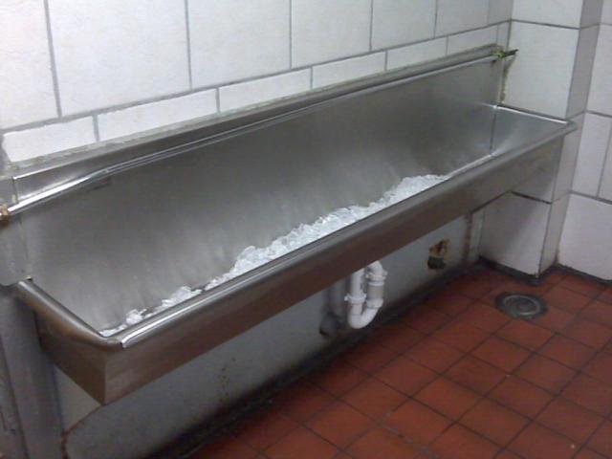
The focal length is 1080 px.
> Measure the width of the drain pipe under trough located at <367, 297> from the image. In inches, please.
About 3.8 in
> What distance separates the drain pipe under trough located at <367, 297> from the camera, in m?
About 3.032 m
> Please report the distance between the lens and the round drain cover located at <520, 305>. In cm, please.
About 340.3 cm
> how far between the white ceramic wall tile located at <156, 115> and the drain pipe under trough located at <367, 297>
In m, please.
About 0.897 m
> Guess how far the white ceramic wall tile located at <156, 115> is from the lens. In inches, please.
About 96.4 in
